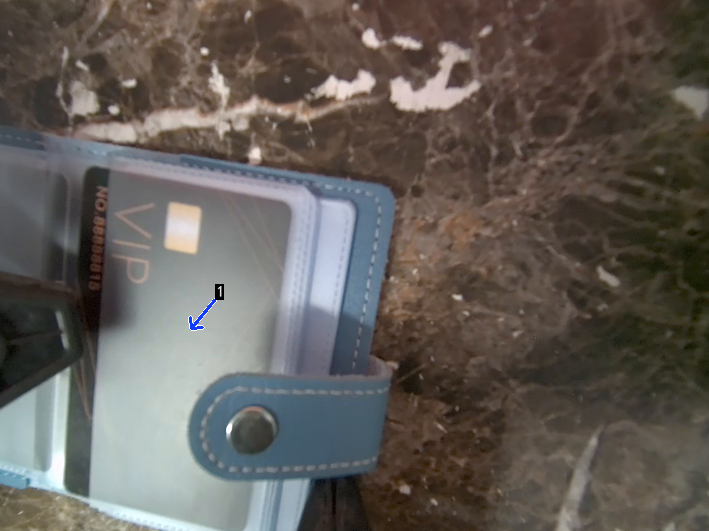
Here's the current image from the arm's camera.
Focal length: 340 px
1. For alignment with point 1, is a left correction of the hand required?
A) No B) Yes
B)
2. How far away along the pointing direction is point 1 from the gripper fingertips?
0.014 meters
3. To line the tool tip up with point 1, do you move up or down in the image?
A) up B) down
A)
